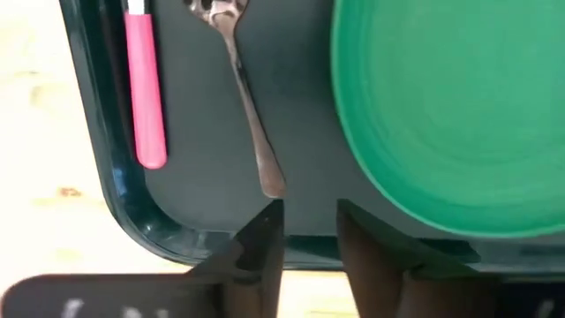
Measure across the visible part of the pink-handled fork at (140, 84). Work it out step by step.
True size ≈ 1.7 cm
Opposite edges: (130, 86), (159, 83)
Size in the image = sqrt((159 - 130)^2 + (86 - 83)^2) = 29 px
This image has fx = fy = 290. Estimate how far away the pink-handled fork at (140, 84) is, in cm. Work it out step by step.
Depth = focal length * true size / size in the image = 290 * 1.7 / 29 = 17.0 cm
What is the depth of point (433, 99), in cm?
19.2
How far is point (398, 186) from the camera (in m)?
0.21
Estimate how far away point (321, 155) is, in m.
0.21
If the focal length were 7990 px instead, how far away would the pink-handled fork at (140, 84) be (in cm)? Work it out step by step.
Depth = focal length * true size / size in the image = 7990 * 1.7 / 29 = 468.4 cm
